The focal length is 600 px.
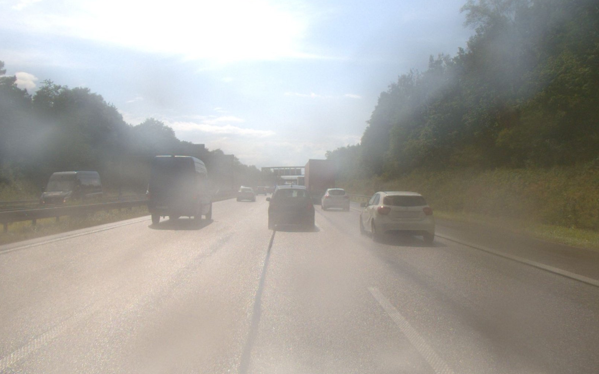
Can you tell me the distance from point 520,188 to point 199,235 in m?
19.1

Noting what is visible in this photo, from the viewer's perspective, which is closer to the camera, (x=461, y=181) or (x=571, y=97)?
(x=571, y=97)

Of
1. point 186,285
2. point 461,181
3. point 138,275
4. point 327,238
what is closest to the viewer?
point 186,285

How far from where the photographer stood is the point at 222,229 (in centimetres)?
2190

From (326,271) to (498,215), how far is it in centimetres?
2300

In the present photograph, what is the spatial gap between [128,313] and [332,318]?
2.46 meters

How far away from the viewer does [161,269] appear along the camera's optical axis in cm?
1081

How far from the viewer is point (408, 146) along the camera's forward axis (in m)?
66.2

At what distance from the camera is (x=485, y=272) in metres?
11.1

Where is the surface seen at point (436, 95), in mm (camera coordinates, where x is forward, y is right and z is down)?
(62374, 14297, -9057)

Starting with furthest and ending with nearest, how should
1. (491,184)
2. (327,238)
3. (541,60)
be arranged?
(541,60)
(491,184)
(327,238)

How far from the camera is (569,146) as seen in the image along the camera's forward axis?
36.2 meters

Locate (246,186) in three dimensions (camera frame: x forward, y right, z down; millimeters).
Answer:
(63084, -5618, -61)

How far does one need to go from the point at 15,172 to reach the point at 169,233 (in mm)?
66797

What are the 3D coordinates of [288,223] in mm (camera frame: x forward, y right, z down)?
(21544, -409, 1265)

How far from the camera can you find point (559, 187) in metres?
26.4

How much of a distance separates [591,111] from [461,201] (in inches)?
395

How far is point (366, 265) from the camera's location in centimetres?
1185

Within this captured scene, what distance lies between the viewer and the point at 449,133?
56.0 metres

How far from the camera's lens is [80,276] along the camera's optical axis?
989 cm

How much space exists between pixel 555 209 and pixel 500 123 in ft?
75.3

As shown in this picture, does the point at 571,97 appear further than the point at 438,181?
No

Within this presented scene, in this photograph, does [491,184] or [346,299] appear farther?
[491,184]
